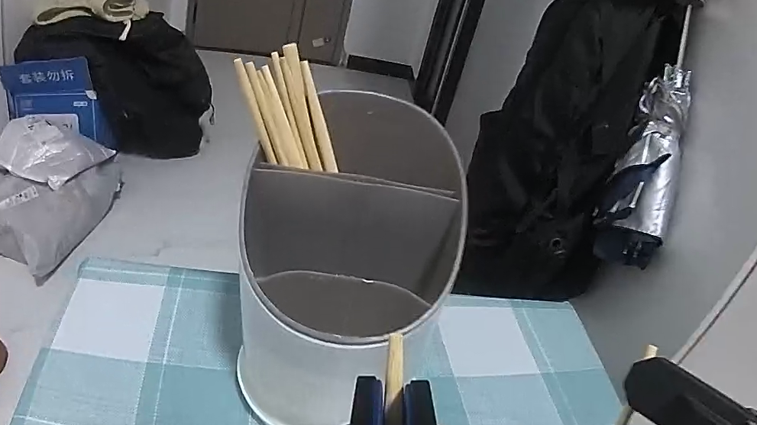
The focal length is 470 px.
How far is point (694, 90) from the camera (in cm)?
40.8
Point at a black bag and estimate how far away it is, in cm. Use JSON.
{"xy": [149, 81], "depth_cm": 104.5}
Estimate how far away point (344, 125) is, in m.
0.248
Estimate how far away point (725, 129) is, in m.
0.371
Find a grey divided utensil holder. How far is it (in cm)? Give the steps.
Pixel: (352, 256)
Endpoints: (349, 410), (354, 90)
Apparent span = √((354 − 349)² + (410 − 90)²) = 320 px
Physical span ≈ 17.2 cm
Depth = focal length × physical span / apparent span = 470 × 17.2 / 320 = 25.3 cm
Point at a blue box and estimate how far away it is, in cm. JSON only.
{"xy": [51, 88], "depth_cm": 88.9}
